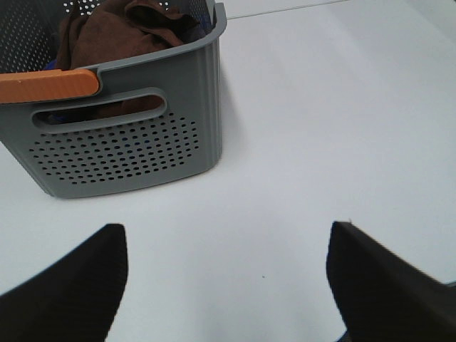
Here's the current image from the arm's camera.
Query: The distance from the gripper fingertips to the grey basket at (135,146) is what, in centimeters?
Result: 27.0 cm
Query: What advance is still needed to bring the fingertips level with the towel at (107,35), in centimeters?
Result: 35.3 cm
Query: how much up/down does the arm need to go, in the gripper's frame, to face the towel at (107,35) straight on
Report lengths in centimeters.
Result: up: 5.5 cm
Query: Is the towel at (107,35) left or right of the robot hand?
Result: left
